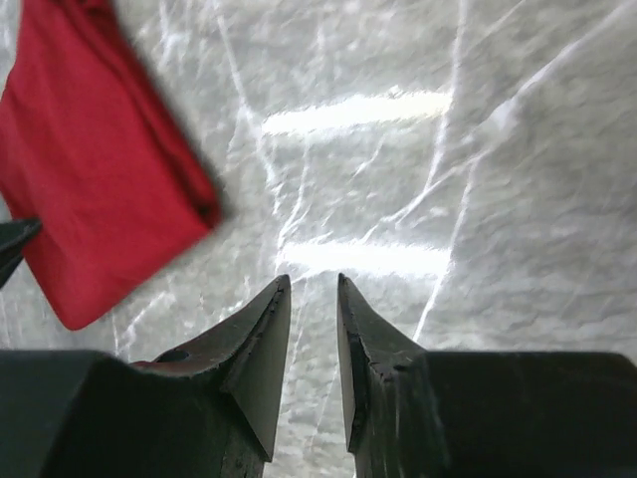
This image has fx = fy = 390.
Operator: what depth is the spot at pixel (328, 316) at
Report lengths in inches. Roughly is fine.
Robot: 11 inches
Operator: what depth is the spot at pixel (480, 99) at
Report lengths in inches. Roughly is fine.
Robot: 7 inches
Operator: what depth is the spot at pixel (267, 273) at
Report lengths in inches. Roughly is fine.
Robot: 11 inches
Operator: what depth is the spot at pixel (423, 294) at
Report lengths in inches. Roughly is fine.
Robot: 9 inches
Operator: what depth is the spot at pixel (258, 143) at
Report lengths in inches. Roughly is fine.
Robot: 10 inches
